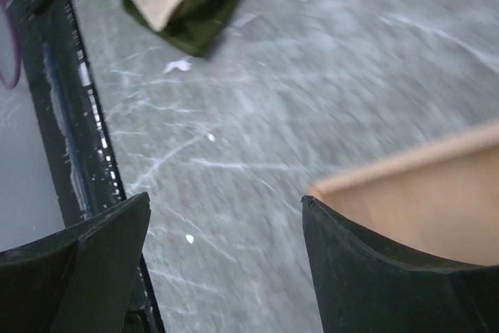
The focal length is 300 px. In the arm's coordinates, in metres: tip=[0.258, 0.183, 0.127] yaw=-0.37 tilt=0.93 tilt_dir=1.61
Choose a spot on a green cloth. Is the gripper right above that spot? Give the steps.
Green cloth: at (199, 19)
Spot straight below the gripper: (296, 181)
Error right in the image ~ -0.089 m
Error up in the image ~ 0.149 m
Image right, in the arm's axes = (cos(yaw), sin(yaw)) = (cos(-0.37), sin(-0.37)) = (0.932, -0.362)
Image up, in the arm's axes = (-sin(yaw), cos(yaw)) = (0.362, 0.932)
Move = error right * image right + error up * image up = -0.089 * (0.932, -0.362) + 0.149 * (0.362, 0.932) = (-0.029, 0.171) m
New position = tip + move = (0.258, 0.183) + (-0.029, 0.171) = (0.229, 0.354) m
Length of the move = sqrt((-0.029)**2 + 0.171**2) = 0.173 m
Lined up (within 0.02 m)? 0.173 >= 0.02, so no
